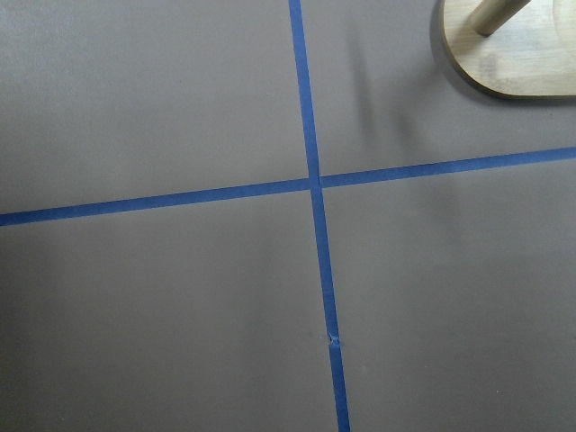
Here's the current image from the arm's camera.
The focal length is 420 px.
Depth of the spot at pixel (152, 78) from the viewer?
352 mm
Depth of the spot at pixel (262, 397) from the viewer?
355 mm
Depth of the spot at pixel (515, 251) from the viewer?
356 mm
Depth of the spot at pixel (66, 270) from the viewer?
353 mm
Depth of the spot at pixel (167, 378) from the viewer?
354 mm
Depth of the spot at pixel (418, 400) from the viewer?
356 mm
